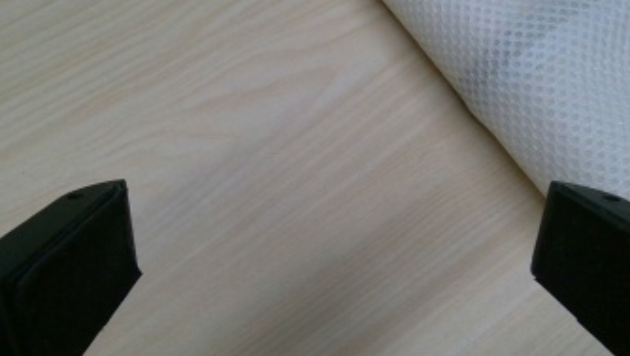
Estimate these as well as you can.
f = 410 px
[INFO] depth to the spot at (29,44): 201 millimeters
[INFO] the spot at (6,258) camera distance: 59 millimeters
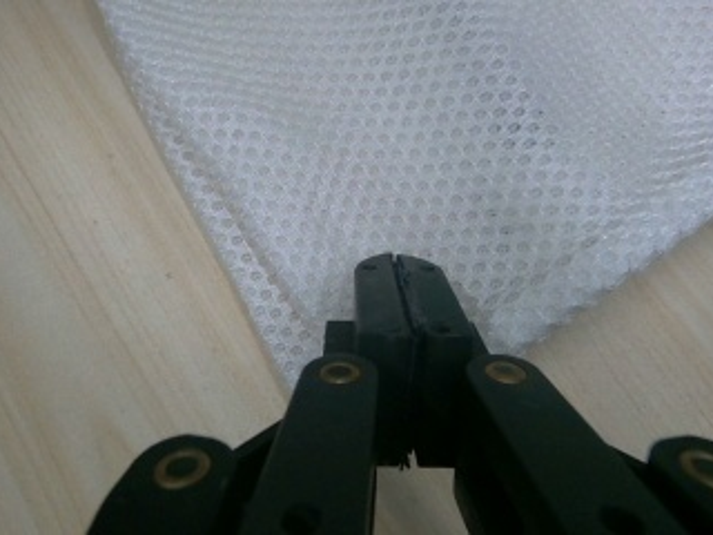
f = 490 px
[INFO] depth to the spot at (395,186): 107 millimeters
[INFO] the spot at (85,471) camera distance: 109 millimeters
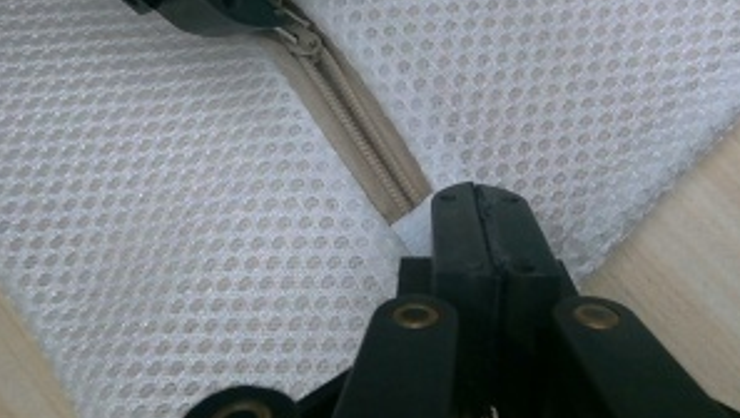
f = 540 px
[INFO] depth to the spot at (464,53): 109 millimeters
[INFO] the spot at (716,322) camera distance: 103 millimeters
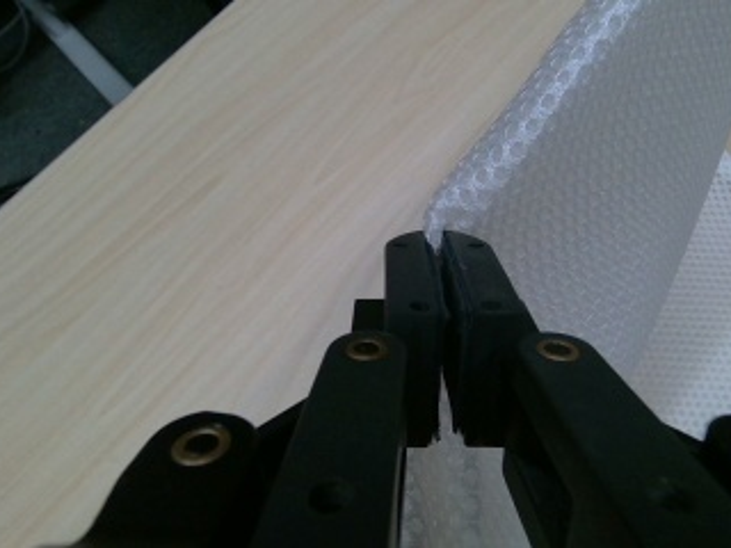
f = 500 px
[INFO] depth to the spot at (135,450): 271 millimeters
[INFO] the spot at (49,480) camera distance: 276 millimeters
